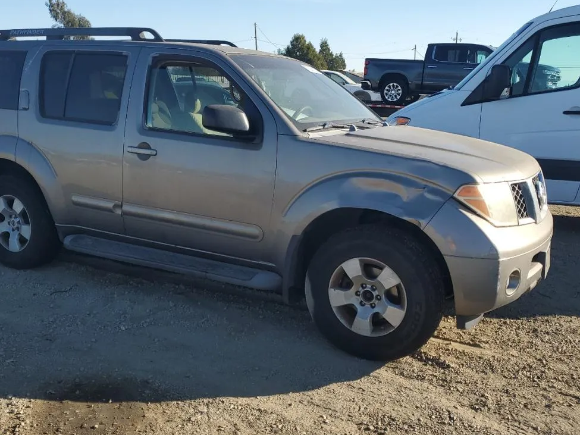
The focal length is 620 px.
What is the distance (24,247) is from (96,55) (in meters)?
1.76

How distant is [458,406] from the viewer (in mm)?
3364

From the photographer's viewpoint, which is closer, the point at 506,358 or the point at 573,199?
the point at 506,358

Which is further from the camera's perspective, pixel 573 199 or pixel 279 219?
pixel 573 199

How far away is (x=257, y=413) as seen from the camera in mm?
3241

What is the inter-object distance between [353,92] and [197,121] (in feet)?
7.54

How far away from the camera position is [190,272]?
4.37m

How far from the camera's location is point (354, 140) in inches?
161

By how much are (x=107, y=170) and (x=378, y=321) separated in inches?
93.4

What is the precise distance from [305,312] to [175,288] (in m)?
1.10

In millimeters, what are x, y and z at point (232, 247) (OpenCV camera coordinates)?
(-405, 208, 4312)

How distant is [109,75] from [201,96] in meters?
0.85

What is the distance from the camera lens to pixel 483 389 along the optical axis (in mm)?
3557

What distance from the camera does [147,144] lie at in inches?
179

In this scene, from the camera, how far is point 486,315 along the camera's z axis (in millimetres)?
4648

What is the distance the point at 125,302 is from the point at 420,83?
15.5 metres

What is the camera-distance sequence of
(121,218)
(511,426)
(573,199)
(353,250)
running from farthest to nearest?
(573,199), (121,218), (353,250), (511,426)

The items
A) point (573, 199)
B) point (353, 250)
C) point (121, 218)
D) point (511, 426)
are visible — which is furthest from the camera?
point (573, 199)

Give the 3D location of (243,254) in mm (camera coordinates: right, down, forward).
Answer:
(-329, 261, 4295)

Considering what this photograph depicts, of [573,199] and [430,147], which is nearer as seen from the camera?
[430,147]

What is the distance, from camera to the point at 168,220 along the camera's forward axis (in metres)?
4.52

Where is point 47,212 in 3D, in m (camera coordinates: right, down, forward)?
(-2.04, -0.04, 5.15)

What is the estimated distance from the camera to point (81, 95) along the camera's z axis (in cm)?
495
